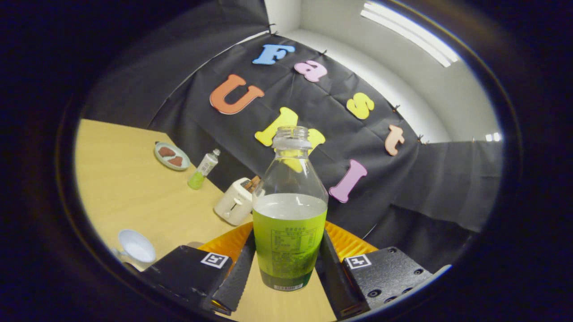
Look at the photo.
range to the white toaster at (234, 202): 49.8 centimeters
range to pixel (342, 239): 9.5 centimeters
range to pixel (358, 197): 86.8 centimeters
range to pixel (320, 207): 9.9 centimeters
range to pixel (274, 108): 83.8 centimeters
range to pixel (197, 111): 75.2 centimeters
